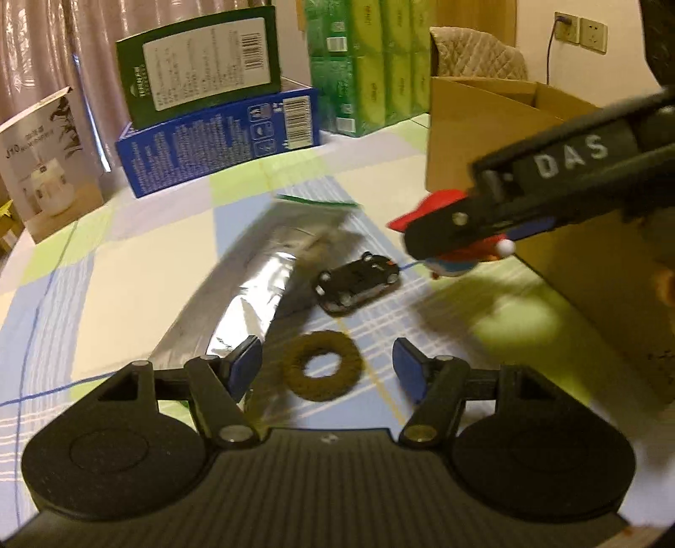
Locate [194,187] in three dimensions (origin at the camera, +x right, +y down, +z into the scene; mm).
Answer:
(-174, -104, 374)

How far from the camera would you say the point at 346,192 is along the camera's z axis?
0.338 meters

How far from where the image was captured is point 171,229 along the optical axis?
30.8cm

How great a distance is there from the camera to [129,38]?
23.8cm

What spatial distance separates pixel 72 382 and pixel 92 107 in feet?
4.277

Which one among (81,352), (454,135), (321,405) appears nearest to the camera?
(321,405)

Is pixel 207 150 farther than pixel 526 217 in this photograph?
Yes

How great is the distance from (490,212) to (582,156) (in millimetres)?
32

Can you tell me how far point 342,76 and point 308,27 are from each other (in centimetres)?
10.4

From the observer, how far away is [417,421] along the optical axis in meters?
0.064

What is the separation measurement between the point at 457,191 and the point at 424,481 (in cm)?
13.5

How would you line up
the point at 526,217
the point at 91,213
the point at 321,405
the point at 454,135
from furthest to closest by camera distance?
1. the point at 91,213
2. the point at 454,135
3. the point at 321,405
4. the point at 526,217

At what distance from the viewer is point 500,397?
0.069m

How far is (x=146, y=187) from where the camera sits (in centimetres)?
36.7

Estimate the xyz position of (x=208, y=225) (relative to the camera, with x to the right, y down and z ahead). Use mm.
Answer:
(-125, -44, 308)

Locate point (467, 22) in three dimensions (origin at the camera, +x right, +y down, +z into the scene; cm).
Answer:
(35.2, -62.7, 56.4)

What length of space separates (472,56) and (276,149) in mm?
573

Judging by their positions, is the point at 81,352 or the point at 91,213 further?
the point at 91,213

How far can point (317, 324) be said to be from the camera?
213 mm

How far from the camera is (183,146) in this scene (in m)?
0.357

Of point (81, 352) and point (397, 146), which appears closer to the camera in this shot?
point (81, 352)

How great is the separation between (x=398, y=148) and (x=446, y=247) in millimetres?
352

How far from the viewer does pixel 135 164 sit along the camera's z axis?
13.41 inches
